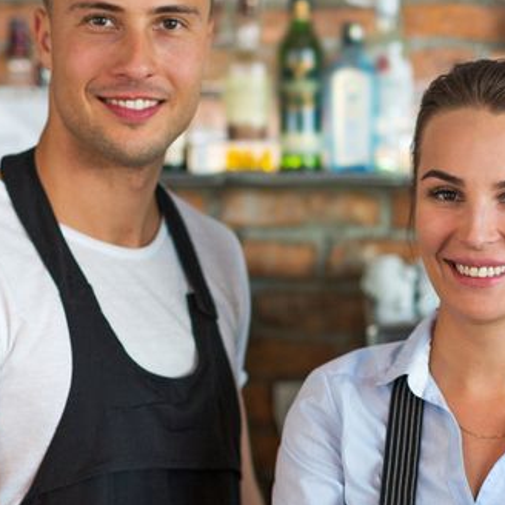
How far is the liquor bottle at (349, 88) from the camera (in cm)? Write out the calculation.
Opposite edges: (349, 22), (349, 171)
Physical size ≈ 27.5 cm
Apparent size = 171 - 22 = 149 px
Focal length ≈ 1430 px
Distance = focal length × physical size / apparent size = 1430 × 27.5 / 149 = 263.9 cm
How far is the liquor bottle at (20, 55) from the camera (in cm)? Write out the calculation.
Opposite edges: (17, 17), (22, 86)
Physical size ≈ 13.4 cm
Apparent size = √((22 - 17)² + (86 - 17)²) = 69 px
Distance = focal length × physical size / apparent size = 1430 × 13.4 / 69 = 277.7 cm
